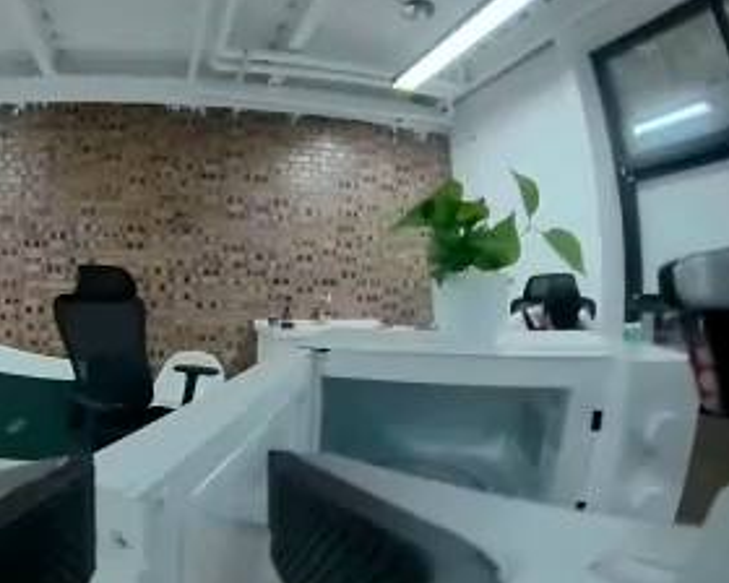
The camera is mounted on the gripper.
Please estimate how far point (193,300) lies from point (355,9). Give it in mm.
Estimated: 2326 mm.
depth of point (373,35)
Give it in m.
Its depth is about 2.686 m.
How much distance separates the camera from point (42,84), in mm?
Its depth is about 1988 mm.
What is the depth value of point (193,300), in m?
Estimated at 2.594 m.
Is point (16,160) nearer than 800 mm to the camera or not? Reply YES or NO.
NO
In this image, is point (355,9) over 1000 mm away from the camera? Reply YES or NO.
YES
